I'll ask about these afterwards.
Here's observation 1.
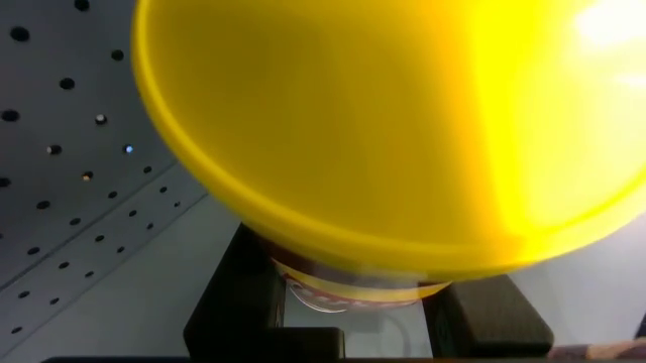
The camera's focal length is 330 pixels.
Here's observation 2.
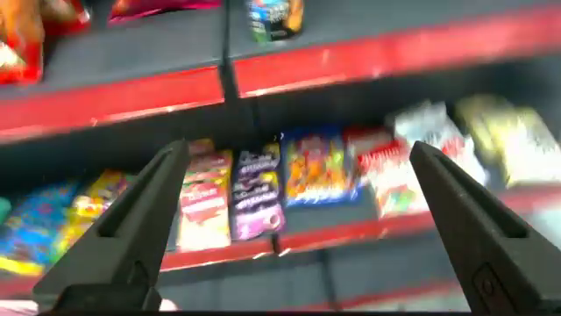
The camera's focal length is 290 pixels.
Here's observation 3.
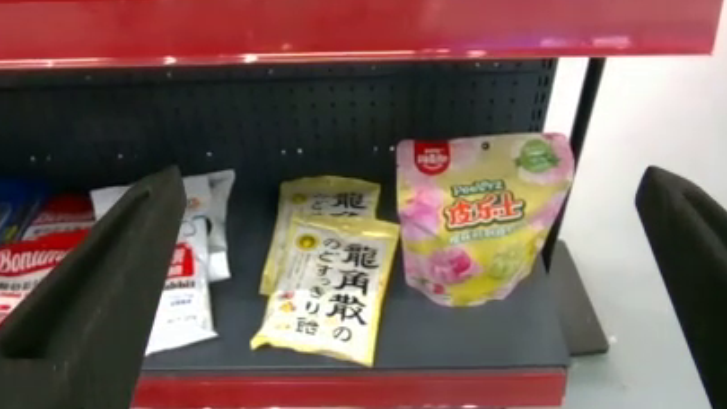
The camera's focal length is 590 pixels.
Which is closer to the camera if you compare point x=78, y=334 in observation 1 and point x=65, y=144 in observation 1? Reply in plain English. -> point x=65, y=144 in observation 1
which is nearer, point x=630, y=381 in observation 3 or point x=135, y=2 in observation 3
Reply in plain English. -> Point x=135, y=2 in observation 3 is closer.
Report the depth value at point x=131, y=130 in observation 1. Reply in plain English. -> Point x=131, y=130 in observation 1 sits about 8.0 inches away.
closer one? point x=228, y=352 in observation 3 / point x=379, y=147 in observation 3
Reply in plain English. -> point x=228, y=352 in observation 3
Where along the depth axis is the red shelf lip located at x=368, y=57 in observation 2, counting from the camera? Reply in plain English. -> The camera is 12.1 inches from the red shelf lip located at x=368, y=57 in observation 2.
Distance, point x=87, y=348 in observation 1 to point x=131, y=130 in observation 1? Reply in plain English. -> 6.0 inches
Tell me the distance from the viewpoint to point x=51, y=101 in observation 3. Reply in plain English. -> Approximately 28.8 inches.
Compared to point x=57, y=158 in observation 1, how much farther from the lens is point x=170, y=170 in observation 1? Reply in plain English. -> I'd say 2.3 inches.
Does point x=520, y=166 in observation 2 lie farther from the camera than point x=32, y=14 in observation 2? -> yes
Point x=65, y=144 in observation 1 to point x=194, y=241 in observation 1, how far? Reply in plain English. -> 4.3 inches
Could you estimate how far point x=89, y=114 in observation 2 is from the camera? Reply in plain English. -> The depth is 12.5 inches.
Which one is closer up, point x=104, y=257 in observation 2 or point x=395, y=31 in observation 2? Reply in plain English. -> Point x=104, y=257 in observation 2 is closer to the camera.
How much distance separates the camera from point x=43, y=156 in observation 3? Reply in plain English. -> The camera is 31.3 inches from point x=43, y=156 in observation 3.
